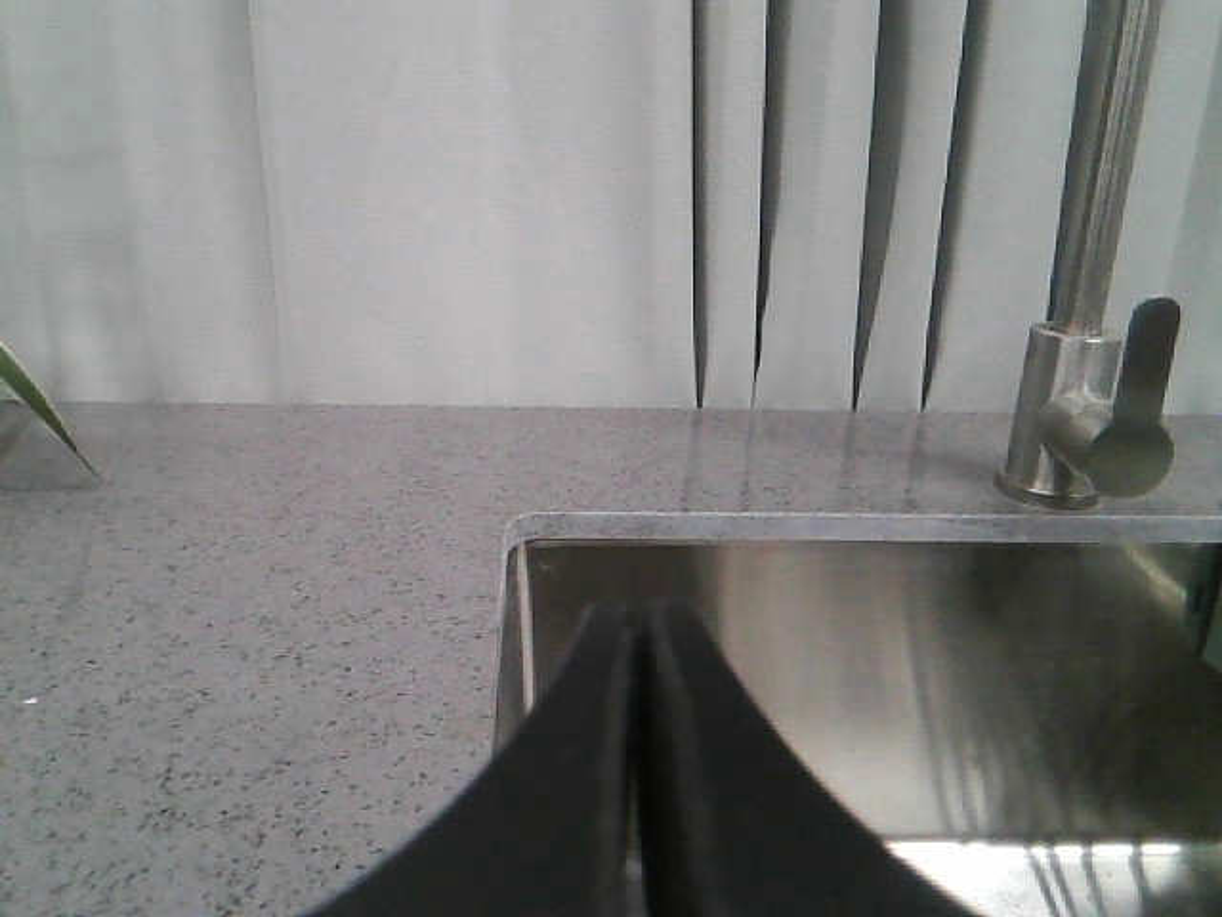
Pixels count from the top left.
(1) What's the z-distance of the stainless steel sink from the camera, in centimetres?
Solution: About 51.7 centimeters.
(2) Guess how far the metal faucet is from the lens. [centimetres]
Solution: About 45.2 centimeters.
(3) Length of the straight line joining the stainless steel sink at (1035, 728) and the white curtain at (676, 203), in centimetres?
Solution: About 36.9 centimeters.
